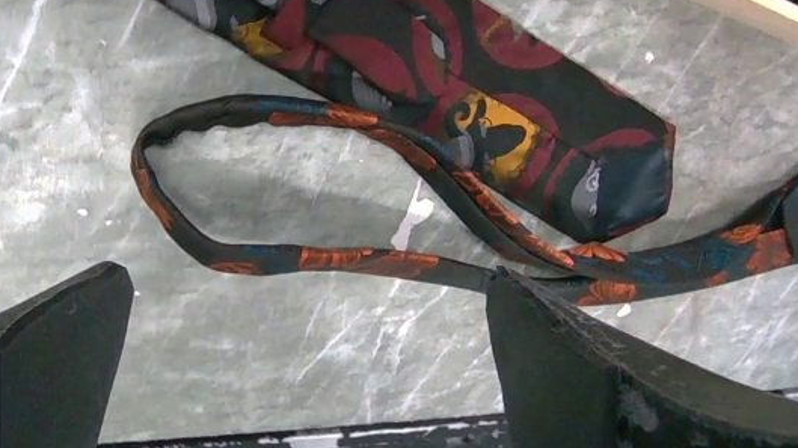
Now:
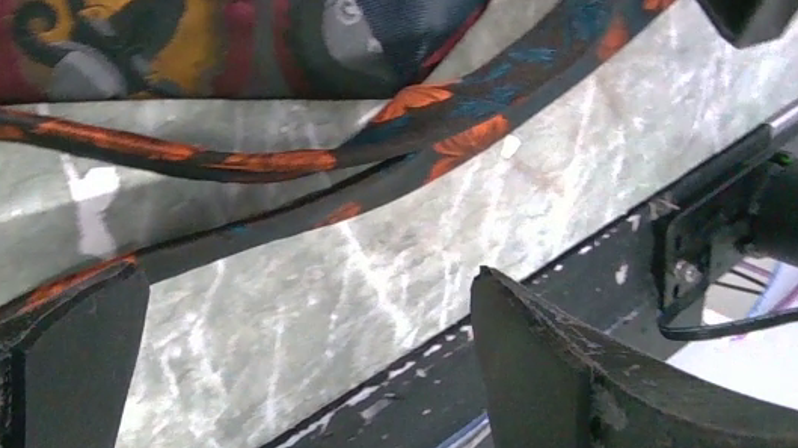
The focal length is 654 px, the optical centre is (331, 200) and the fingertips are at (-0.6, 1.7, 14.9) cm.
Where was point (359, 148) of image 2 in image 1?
[580, 264]
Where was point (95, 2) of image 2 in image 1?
[488, 117]
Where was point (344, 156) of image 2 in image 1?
[576, 264]
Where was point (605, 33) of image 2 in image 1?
[721, 271]
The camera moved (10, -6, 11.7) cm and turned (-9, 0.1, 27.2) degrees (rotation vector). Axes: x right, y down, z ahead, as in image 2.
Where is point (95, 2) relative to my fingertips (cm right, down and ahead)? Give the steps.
Same point in image 1: (488, 117)
Lens distortion: small
Corrected for the turn = (488, 117) rotated by (9, -0.1, -27.2) degrees = (411, -53)
Disparity in x = 411 - 95 = 316 px
Pixels from centre = 411 - 331 = 80 px
Depth = (focal length * move right - pixels from centre * move ahead) / disparity = (654 * 10 - 80 * 11.7) / 316 = (6540 - 936) / 316 = 5604 / 316 = 17.7 cm
Right of the camera = (x - centre x) * depth / focal length = (95 - 331) * 17.7 / 654 = -6.4 cm
Down from the camera = (y - centre y) * depth / focal length = (2 - 200) * 17.7 / 654 = -5.4 cm
From the fingertips = (right, down, depth) - fingertips = (-6.4, -5.4, 17.7) - (-0.6, 1.7, 14.9) = (-5.8, -7.1, 2.8) cm
If I closed now, would that point be between the fingertips? no
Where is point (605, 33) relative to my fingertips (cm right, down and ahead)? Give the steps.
Same point in image 1: (721, 271)
Lens distortion: small
Corrected for the turn = (721, 271) rotated by (9, -0.1, -27.2) degrees = (691, -17)
Disparity in x = 691 - 605 = 86 px
Pixels from centre = 691 - 331 = 360 px
Depth = (focal length * move right - pixels from centre * move ahead) / disparity = (654 * 10 - 360 * 11.7) / 86 = (6540 - 4212) / 86 = 2328 / 86 = 27.1 cm
Right of the camera = (x - centre x) * depth / focal length = (605 - 331) * 27.1 / 654 = 11.4 cm
Down from the camera = (y - centre y) * depth / focal length = (33 - 200) * 27.1 / 654 = -6.9 cm
From the fingertips = (right, down, depth) - fingertips = (11.4, -6.9, 27.1) - (-0.6, 1.7, 14.9) = (12.0, -8.6, 12.2) cm
If I closed now, would that point be between the fingertips? no
